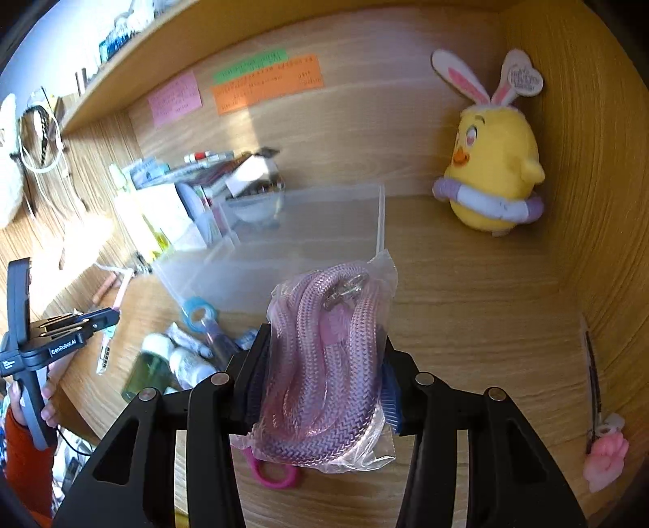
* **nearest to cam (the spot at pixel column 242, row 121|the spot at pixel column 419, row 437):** the spot at pixel column 419, row 437
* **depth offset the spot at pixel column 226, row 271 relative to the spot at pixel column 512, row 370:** 0.075 meters
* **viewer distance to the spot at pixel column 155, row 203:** 0.363 meters
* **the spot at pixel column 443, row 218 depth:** 0.343 meters
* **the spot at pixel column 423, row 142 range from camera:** 0.350 meters
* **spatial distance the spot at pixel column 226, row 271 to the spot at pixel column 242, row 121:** 0.326 meters
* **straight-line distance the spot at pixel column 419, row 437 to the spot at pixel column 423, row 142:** 0.418 meters
